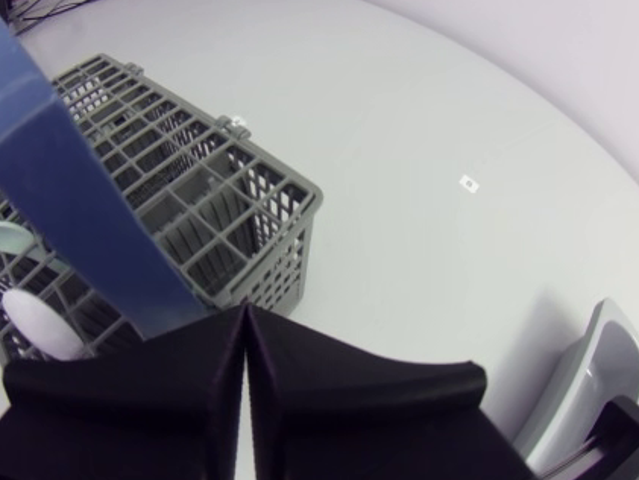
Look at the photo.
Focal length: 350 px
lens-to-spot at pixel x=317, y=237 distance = 26.5 cm
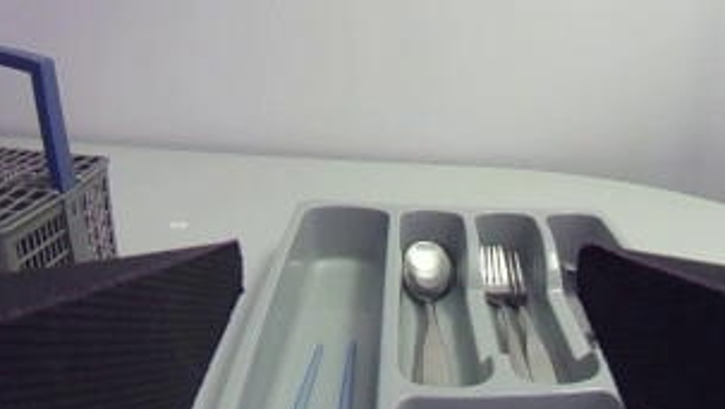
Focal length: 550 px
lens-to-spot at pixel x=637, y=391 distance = 8.0 cm
